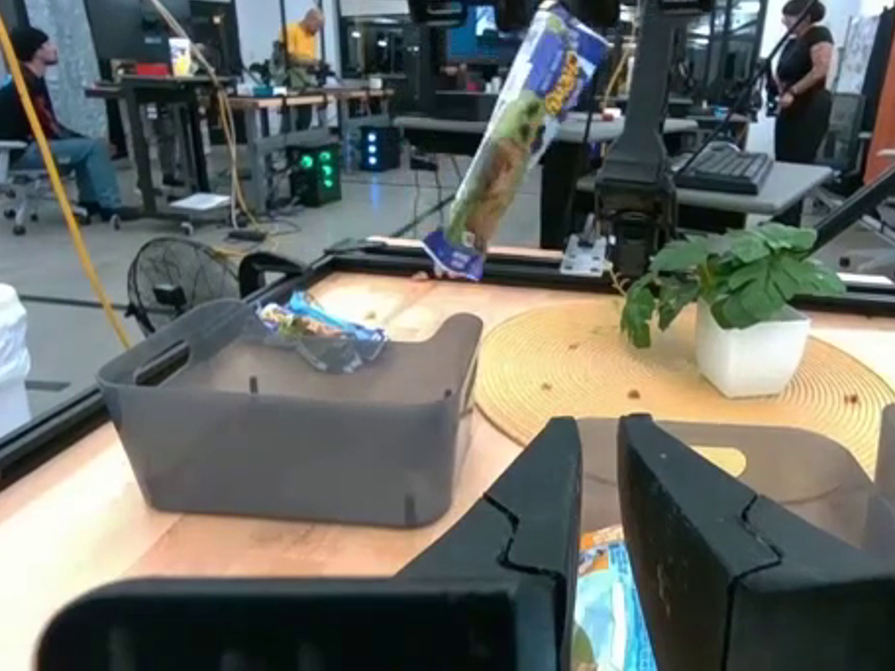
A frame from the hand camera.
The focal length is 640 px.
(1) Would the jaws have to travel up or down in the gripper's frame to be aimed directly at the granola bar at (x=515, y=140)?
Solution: Up.
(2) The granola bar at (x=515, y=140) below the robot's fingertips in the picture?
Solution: No.
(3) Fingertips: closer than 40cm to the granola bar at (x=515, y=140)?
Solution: Yes.
